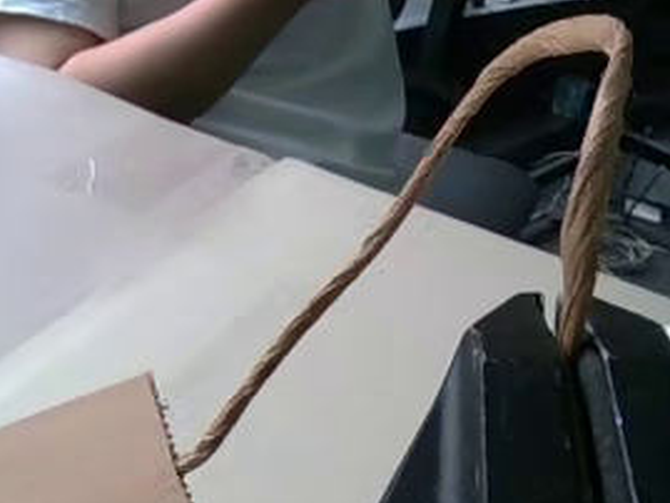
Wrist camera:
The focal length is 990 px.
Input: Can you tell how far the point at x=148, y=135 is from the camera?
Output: About 60.7 cm
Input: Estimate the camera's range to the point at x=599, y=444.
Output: About 6.9 cm
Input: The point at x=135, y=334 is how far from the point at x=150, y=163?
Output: About 16.4 cm
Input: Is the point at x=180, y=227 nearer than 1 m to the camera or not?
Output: Yep
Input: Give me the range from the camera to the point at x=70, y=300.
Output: About 44.8 cm
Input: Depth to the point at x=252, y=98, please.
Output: About 85.5 cm
